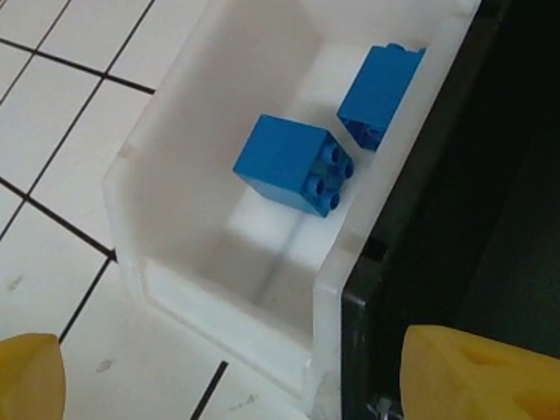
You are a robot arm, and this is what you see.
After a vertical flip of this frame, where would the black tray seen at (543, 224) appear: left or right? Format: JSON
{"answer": "right"}
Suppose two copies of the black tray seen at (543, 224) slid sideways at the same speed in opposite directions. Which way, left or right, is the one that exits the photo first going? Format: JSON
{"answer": "right"}
